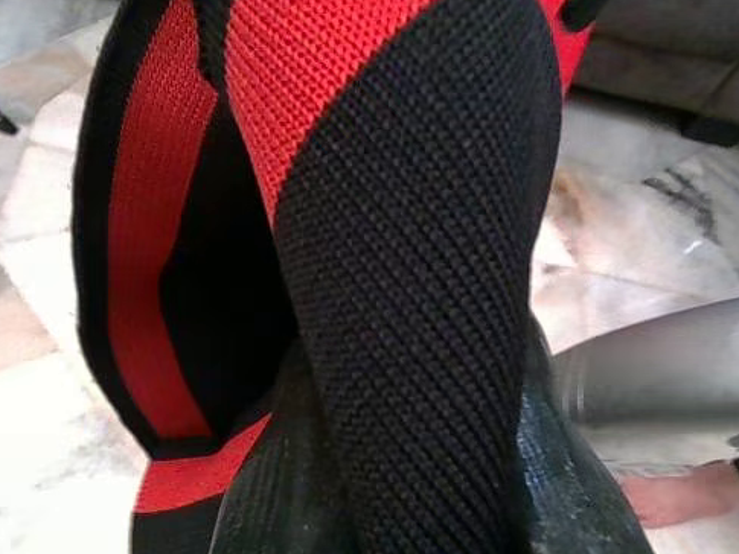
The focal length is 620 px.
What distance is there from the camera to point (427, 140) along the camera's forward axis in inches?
2.23

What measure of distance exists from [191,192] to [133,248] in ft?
0.050

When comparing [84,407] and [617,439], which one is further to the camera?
[84,407]

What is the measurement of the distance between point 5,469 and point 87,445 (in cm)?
10.8

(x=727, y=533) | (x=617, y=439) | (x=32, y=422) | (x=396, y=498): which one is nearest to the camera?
(x=396, y=498)

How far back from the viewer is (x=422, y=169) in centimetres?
5.6

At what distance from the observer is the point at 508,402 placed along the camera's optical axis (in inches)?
2.22

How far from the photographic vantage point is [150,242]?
0.340ft

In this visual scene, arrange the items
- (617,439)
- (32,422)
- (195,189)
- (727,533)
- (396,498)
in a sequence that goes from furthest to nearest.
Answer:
1. (727,533)
2. (32,422)
3. (617,439)
4. (195,189)
5. (396,498)

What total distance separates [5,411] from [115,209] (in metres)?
0.924

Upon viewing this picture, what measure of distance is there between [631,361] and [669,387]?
0.027 meters

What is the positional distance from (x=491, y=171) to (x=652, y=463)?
1.223 ft

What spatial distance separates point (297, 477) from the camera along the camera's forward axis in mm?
59

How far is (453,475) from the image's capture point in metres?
0.054

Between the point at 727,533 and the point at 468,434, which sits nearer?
the point at 468,434

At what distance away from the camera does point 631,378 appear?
1.153ft

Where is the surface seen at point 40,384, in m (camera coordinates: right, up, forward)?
(-0.487, -0.159, 0.889)

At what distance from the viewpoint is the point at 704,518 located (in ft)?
3.249

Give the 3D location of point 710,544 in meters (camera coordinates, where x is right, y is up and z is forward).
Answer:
(0.547, -0.429, 0.969)

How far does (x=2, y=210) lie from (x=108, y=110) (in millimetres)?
1128

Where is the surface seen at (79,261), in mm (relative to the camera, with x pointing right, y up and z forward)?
(-49, 3, 104)

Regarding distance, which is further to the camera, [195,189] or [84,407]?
[84,407]

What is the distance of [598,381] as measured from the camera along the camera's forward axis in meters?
0.371
